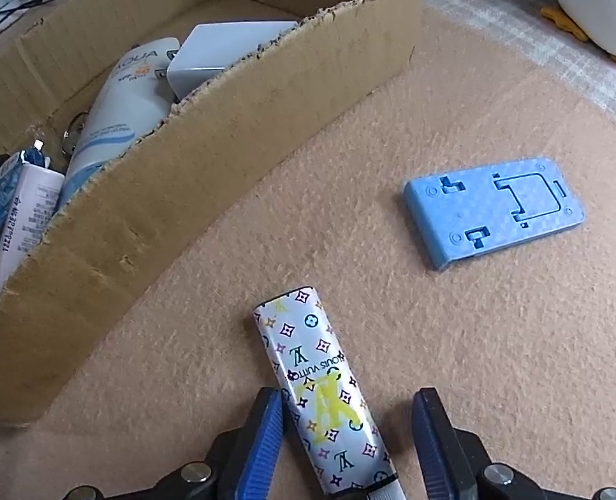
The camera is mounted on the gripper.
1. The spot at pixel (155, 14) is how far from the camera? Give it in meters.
0.213 m
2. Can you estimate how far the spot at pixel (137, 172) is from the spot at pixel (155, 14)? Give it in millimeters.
189 mm
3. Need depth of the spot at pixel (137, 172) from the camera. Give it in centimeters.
9.6 cm
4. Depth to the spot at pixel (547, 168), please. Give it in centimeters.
15.1 cm
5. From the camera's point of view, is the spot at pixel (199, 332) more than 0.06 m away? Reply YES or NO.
YES
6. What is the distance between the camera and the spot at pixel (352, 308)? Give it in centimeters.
13.4 cm
